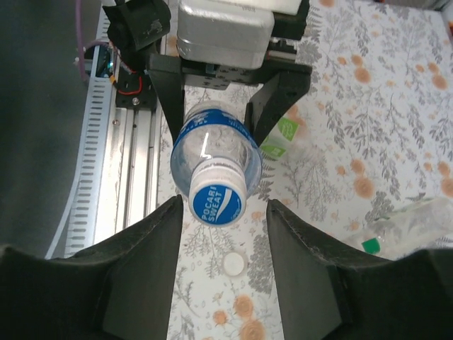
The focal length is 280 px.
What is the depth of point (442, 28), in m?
0.715
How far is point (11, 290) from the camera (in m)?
0.037
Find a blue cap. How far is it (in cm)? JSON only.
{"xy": [217, 202], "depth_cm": 14.1}
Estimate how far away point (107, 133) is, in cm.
47.3
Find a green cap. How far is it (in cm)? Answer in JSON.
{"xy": [369, 245], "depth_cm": 44.5}
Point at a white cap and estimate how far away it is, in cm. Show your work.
Pixel: (233, 264)
Endpoints: (234, 251), (234, 276)
Apparent size = 276 - 251 = 25 px
Physical size ≈ 3.8 cm
Depth = focal length · physical size / apparent size = 280 · 3.8 / 25 = 42.6 cm
